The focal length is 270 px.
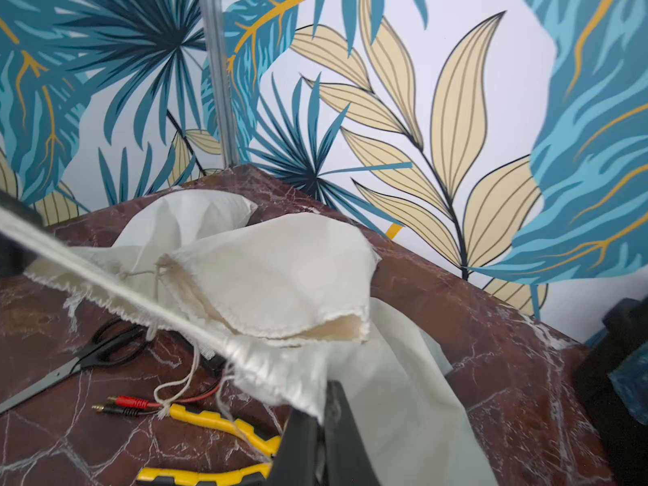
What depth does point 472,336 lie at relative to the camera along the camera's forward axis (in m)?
0.38

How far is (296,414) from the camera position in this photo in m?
0.08

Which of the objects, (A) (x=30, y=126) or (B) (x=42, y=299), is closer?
(B) (x=42, y=299)

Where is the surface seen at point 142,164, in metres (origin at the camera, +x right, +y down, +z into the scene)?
(-0.427, -0.173, 0.632)

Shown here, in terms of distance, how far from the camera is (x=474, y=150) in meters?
0.40

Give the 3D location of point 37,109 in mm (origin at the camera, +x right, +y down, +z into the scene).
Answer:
(-503, -218, 466)

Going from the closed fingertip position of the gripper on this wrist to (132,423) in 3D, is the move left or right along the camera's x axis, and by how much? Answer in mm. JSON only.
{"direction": "left", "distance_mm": 190}

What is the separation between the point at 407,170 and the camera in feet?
1.56

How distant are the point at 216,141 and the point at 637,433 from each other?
0.88 meters

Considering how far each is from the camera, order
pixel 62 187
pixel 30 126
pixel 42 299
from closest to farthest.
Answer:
1. pixel 42 299
2. pixel 30 126
3. pixel 62 187

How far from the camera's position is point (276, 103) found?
60.8 cm

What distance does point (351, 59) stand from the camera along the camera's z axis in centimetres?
46.2

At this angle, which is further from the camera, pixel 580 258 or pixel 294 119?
pixel 294 119

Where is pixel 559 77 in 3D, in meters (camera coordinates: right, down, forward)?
(0.274, -0.180, 0.318)

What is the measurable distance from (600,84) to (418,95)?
0.20 metres

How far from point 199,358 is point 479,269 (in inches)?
17.28

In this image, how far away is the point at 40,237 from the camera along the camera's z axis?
70 mm

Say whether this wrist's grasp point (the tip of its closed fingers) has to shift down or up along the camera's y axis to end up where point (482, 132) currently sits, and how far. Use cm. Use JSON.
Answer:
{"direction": "up", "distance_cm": 19.5}

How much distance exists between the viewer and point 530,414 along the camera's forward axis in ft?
1.02

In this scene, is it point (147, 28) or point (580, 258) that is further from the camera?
point (147, 28)

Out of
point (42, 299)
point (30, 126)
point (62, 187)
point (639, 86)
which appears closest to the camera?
point (639, 86)

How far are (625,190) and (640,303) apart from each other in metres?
0.13

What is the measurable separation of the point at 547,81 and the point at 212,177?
0.66m

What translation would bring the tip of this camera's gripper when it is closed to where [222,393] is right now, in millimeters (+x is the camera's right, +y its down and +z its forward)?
(-110, 105, 203)

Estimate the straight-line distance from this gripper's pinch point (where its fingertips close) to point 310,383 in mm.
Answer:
13

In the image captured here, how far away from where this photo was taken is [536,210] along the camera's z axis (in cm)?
38.1

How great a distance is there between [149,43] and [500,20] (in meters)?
0.63
